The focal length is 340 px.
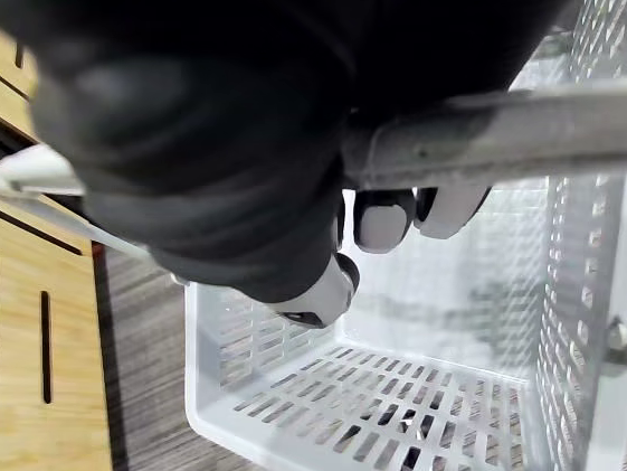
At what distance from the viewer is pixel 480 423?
24.6 cm

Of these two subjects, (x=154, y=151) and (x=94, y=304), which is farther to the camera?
(x=94, y=304)

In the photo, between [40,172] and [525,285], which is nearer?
[40,172]

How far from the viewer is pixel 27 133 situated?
75.9 cm

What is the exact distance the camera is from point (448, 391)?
29.5cm

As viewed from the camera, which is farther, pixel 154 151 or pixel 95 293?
pixel 95 293

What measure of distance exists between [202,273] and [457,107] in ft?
0.195

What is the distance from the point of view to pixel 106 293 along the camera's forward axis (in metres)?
0.791

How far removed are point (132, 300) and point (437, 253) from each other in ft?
2.271

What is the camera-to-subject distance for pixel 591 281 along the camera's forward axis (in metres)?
0.154

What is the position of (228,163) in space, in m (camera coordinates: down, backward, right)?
(-0.011, -0.051, -0.013)

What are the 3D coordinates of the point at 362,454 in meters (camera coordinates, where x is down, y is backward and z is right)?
(0.155, -0.231, 0.035)

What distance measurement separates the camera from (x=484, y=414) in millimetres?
257

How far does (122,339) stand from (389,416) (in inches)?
26.46

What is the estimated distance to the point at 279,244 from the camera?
0.066 metres

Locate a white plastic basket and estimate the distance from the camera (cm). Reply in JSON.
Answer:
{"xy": [358, 417], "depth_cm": 26.7}

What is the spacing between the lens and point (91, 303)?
0.704 meters

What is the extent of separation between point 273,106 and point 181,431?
2.427 feet
